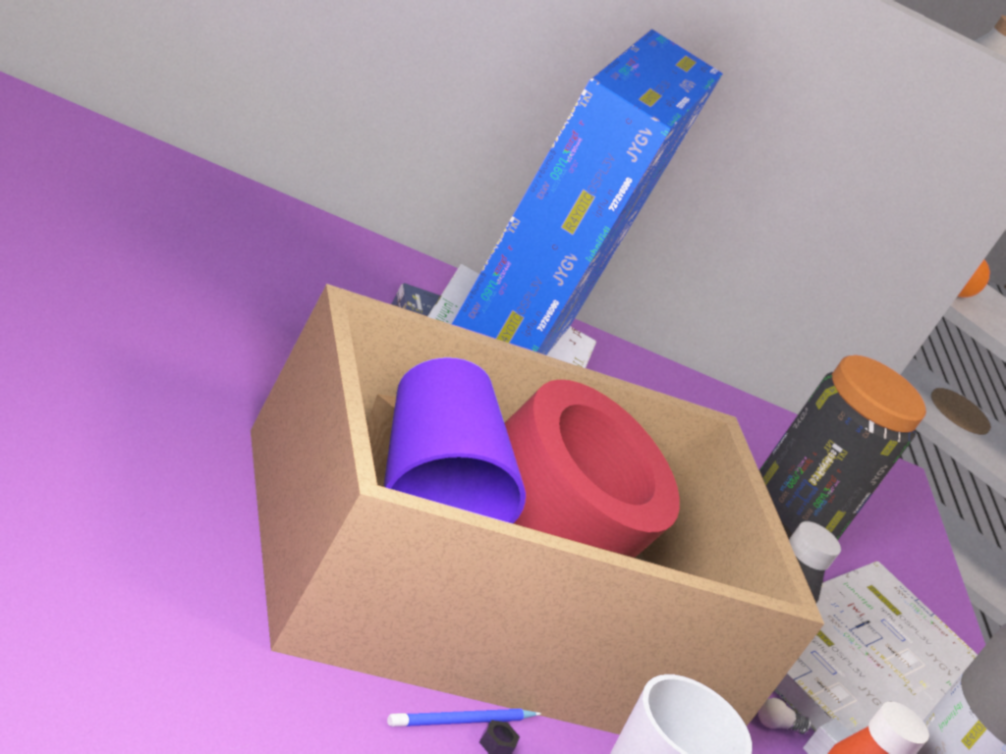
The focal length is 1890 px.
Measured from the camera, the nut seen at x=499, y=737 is 42.6 inches away.
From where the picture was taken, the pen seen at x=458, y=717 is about 42.1 inches away.
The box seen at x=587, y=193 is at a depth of 47.4 inches.
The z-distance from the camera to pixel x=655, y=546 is 50.9 inches.
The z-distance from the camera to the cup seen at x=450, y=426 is 41.4 inches.
